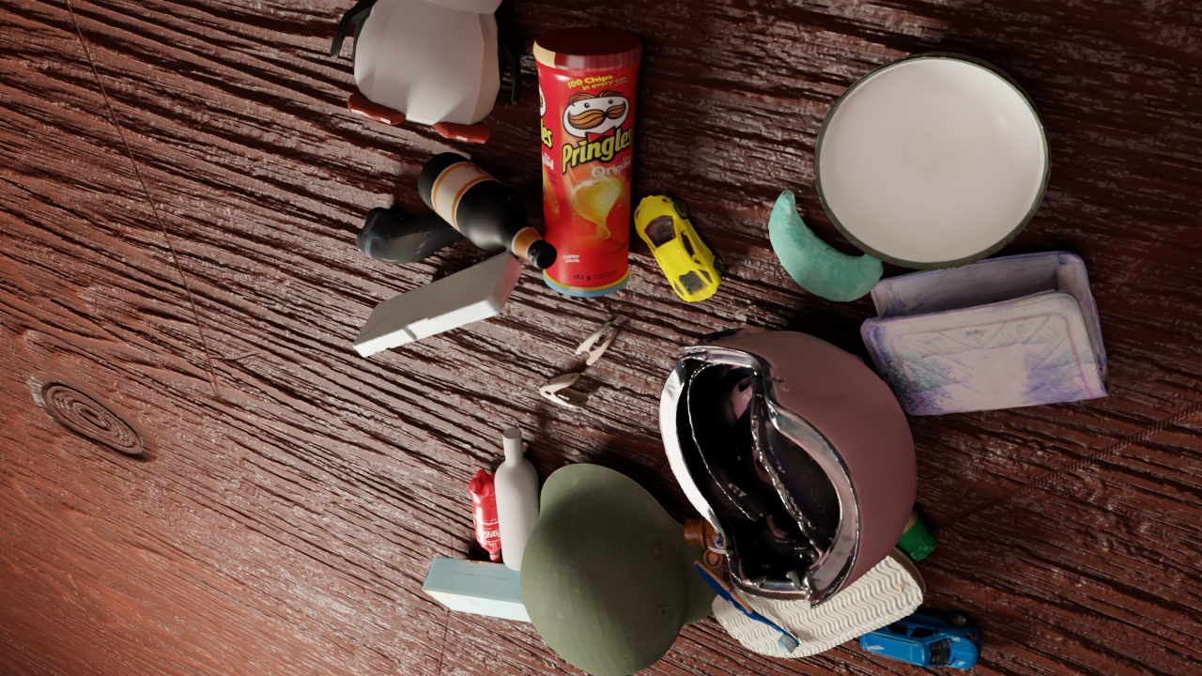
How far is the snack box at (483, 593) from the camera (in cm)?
113.1
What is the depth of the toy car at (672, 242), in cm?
77.3
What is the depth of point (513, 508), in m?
1.00
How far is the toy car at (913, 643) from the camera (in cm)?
86.9
